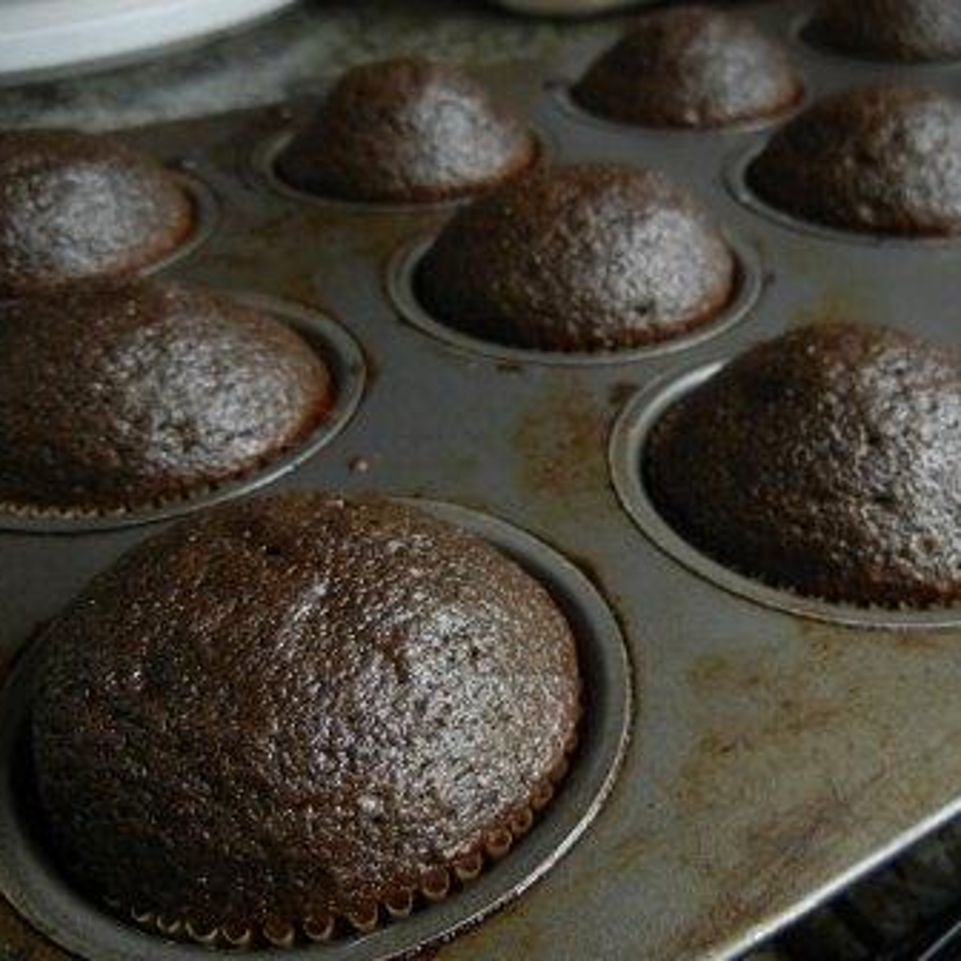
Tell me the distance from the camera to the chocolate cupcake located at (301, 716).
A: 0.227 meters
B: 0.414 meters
A
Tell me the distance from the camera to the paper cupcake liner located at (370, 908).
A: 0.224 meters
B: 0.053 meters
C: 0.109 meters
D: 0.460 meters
A
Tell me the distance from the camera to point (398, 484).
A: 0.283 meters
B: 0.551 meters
A
